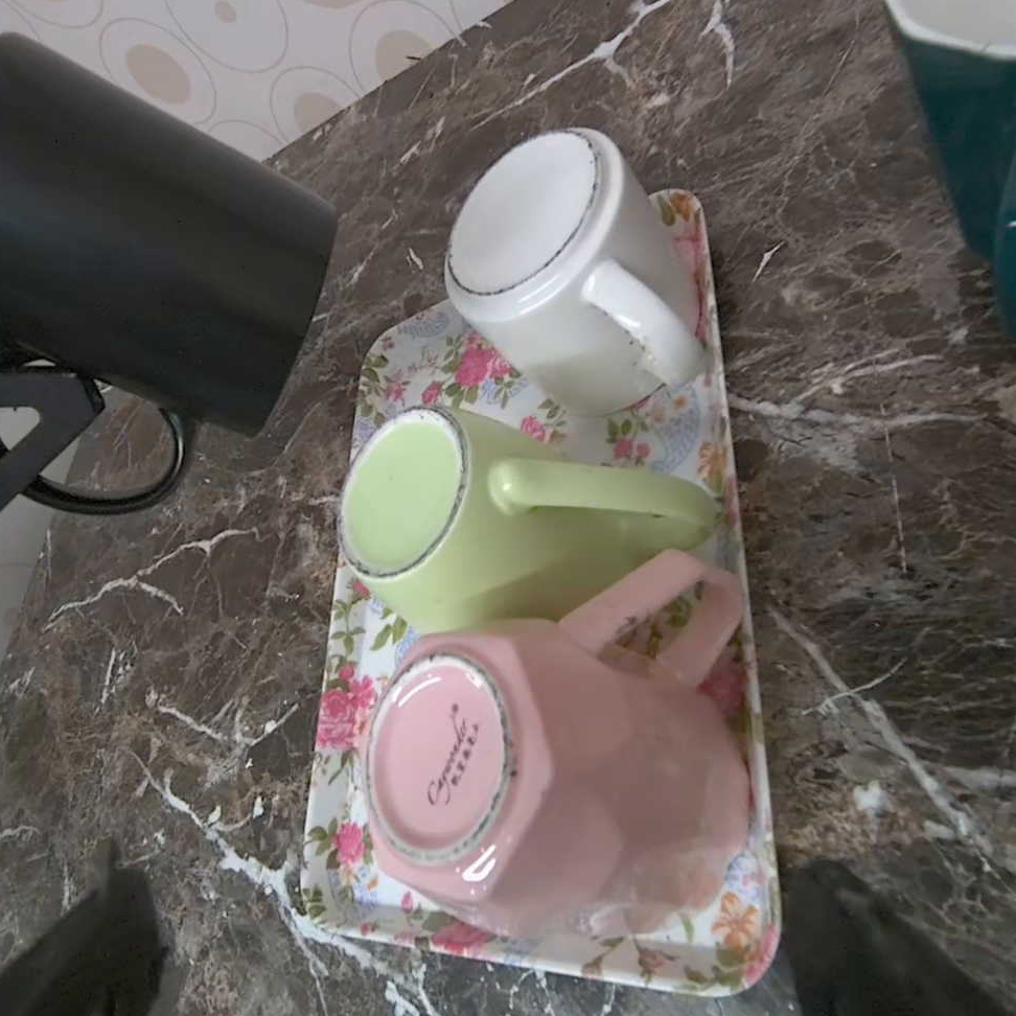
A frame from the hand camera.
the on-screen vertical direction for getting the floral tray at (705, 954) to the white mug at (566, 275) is up
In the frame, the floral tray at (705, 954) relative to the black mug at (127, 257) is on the right.
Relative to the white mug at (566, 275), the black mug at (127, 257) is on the left in the image.
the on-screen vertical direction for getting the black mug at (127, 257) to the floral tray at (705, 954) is down
